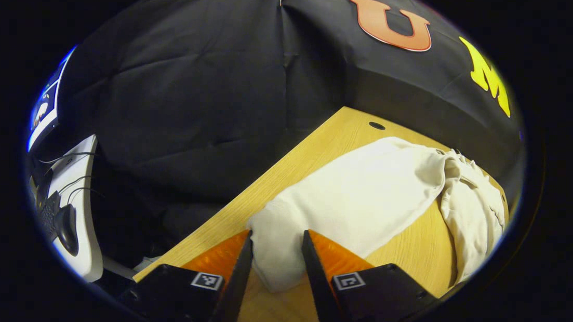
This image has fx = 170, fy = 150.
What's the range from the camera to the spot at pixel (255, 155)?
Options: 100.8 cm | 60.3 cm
60.3 cm
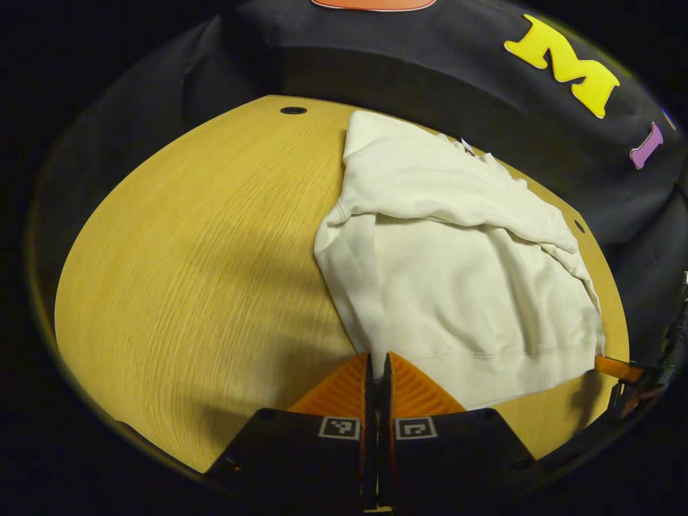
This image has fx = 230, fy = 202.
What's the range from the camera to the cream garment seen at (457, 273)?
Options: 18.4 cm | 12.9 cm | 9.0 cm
18.4 cm
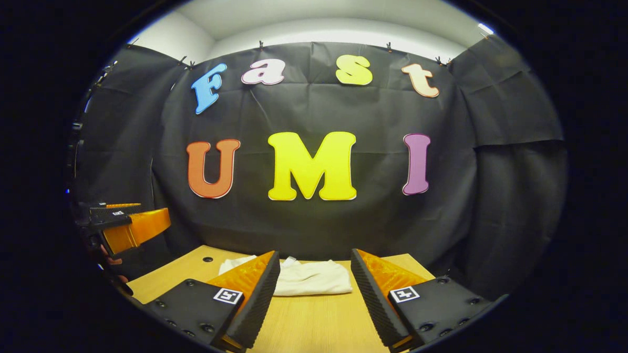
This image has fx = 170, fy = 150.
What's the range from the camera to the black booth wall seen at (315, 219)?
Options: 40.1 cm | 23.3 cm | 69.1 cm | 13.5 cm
69.1 cm
